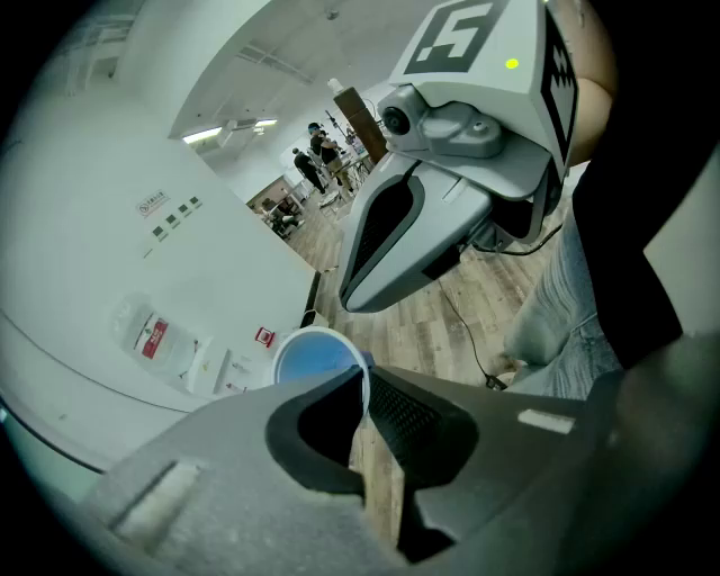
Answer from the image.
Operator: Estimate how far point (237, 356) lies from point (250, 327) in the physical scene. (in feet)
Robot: 1.3 ft
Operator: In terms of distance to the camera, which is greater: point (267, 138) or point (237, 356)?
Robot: point (267, 138)
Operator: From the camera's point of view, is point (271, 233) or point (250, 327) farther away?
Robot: point (271, 233)
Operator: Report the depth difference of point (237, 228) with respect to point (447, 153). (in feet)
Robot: 3.9 ft
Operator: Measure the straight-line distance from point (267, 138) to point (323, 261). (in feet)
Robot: 14.4 ft
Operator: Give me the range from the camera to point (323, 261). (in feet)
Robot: 7.7 ft
